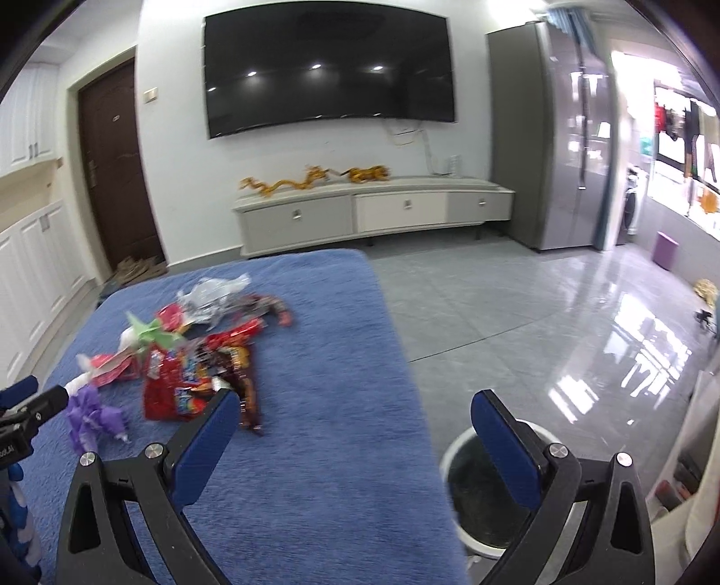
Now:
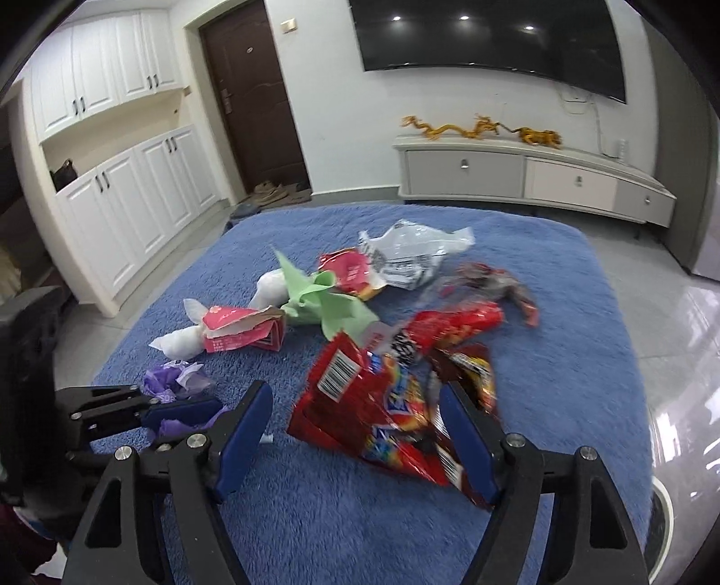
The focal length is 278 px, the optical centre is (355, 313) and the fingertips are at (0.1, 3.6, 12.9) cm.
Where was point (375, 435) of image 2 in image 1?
[177, 395]
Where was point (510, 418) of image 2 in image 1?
[271, 382]
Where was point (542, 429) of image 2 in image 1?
[291, 384]
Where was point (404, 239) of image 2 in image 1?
[206, 290]
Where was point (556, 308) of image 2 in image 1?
[316, 310]
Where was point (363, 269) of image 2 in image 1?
[179, 315]
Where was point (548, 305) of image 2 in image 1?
[309, 310]
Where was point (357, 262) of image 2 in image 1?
[176, 312]
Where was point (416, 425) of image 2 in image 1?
[204, 388]
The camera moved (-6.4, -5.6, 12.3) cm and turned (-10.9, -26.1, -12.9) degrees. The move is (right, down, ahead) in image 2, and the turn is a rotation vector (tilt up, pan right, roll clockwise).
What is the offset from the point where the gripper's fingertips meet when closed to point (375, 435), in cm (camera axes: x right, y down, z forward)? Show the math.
Match in image 1: (177, 395)
Lens distortion: noticeable, but triangulation still works here
With the camera's turn undone = (177, 395) rotated by (10.9, 26.1, 12.9) degrees = (319, 310)
Disparity in y = 310 - 435 = -125 px
Pixels from centre = 310 - 313 = -3 px
Depth = (focal length × move down - pixels from centre × move ahead) / disparity = (278 × (-5.6) - (-3) × 12.3) / (-125) = (-1556.8 - (-36.9)) / (-125) = -1519.9 / (-125) = 12.2 cm
Right of the camera ≈ 0.9 cm
Down from the camera ≈ 5.8 cm
From the fingertips = (right, down, depth) - fingertips = (0.9, 5.8, 12.2) - (0.1, 3.6, 12.9) = (0.8, 2.2, -0.7) cm
Would closing now pinch that exact spot? no
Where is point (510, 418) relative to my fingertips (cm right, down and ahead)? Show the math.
Match in image 1: (271, 382)
Lens distortion: too large to triangulate
Estimated depth ≈ 14.4 cm
Right of the camera ≈ 9.6 cm
Down from the camera ≈ 6.5 cm
From the fingertips = (right, down, depth) - fingertips = (9.6, 6.5, 14.4) - (0.1, 3.6, 12.9) = (9.5, 2.9, 1.5) cm
Would closing now pinch that exact spot? no
